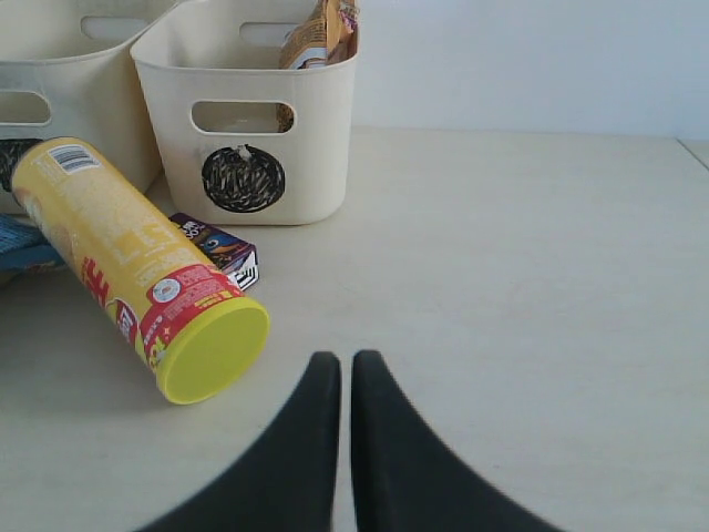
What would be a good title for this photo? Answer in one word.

Snacks

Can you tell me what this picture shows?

A yellow canister and a small dark box lie on a pale table in front of two cream-coloured bins with scribbled black circles, with a dark gripper at the bottom of the view.

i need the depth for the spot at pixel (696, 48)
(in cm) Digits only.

59.1

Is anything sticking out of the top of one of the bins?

Yes, a brown and orange packet is poking out of one bin.

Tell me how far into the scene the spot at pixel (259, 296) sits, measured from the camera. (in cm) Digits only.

41.3

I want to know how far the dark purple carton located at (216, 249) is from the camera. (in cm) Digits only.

40.4

